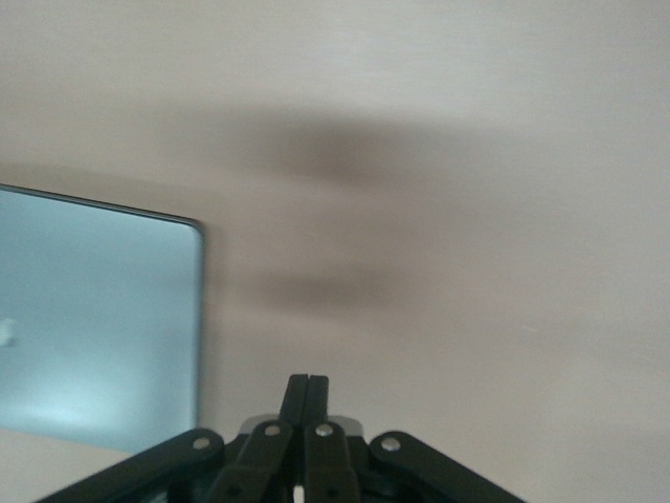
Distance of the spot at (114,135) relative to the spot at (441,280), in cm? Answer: 22.8
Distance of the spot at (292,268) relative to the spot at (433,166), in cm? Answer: 11.3
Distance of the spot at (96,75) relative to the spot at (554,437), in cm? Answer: 40.1
